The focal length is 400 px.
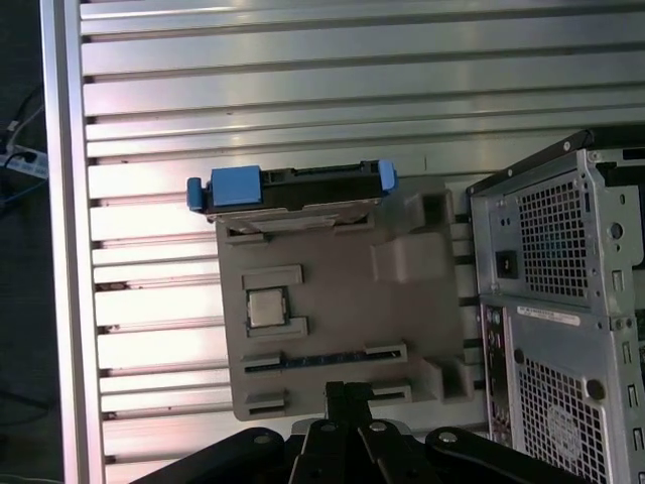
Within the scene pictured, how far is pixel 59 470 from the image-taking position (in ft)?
3.840

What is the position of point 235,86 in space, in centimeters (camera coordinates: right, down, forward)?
(-8.3, -15.6, 38.3)

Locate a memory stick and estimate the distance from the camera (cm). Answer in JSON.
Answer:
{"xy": [323, 358], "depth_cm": 35.8}

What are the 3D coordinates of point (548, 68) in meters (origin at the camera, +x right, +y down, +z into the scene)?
(0.225, -0.178, 0.391)

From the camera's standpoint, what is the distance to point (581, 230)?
244 millimetres

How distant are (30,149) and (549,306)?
55.80 inches

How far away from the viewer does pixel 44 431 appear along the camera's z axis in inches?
46.01

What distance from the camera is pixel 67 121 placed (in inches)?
14.98

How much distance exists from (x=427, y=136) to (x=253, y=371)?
0.272 meters

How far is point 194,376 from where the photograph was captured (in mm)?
372

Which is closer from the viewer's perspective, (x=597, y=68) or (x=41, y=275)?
(x=597, y=68)

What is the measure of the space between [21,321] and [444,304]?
1296mm

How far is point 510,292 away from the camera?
1.112ft

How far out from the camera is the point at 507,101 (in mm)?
389

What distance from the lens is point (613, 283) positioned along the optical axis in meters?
0.210

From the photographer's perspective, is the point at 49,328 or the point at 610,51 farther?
the point at 49,328

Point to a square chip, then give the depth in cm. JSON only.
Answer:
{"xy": [265, 308], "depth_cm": 35.8}

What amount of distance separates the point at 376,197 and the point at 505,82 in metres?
0.261

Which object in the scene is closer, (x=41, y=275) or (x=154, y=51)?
(x=154, y=51)
